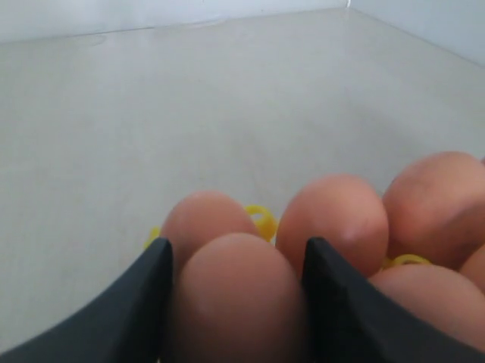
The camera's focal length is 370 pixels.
From the hand camera's perspective, the brown egg at [337, 208] is offset from the gripper centerline by 7 mm up.
Measured sideways from the fingers, the position of the brown egg at [337, 208] is 38 mm right.
